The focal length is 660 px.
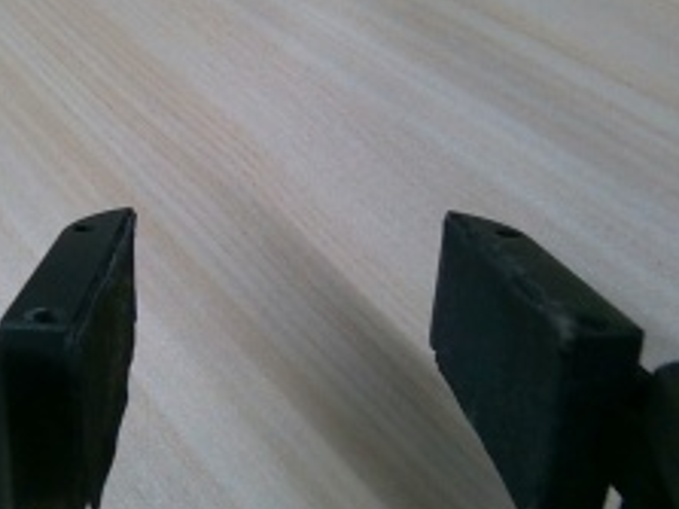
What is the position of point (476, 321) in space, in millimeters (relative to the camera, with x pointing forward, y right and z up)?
(93, 18, -9)

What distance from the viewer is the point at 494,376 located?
8.9cm

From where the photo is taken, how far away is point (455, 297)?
0.326 ft

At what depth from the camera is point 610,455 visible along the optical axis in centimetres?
7.8

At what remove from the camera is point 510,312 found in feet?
0.276

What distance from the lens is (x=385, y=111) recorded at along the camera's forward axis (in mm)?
156

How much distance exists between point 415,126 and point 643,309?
5.8 cm

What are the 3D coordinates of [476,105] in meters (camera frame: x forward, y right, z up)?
(0.155, 0.030, 0.034)

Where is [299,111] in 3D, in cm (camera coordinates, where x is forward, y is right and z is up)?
(15.8, -1.0, 3.4)

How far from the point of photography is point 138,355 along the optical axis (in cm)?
14.4

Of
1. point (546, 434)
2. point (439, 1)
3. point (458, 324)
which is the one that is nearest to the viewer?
point (546, 434)

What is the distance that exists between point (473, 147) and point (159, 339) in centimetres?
8.1

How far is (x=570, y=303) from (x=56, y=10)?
0.528 ft

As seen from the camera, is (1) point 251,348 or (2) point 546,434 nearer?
(2) point 546,434

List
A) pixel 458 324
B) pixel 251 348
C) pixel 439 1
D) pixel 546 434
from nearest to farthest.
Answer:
1. pixel 546 434
2. pixel 458 324
3. pixel 251 348
4. pixel 439 1

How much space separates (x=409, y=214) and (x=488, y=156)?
2.1 centimetres

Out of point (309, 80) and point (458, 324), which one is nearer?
point (458, 324)

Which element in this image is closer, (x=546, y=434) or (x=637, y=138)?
(x=546, y=434)

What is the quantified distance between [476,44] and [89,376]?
4.82 inches

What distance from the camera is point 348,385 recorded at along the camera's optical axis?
139 millimetres

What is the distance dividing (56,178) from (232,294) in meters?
0.057

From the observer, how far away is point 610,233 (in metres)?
0.144

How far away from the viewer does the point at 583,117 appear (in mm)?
151
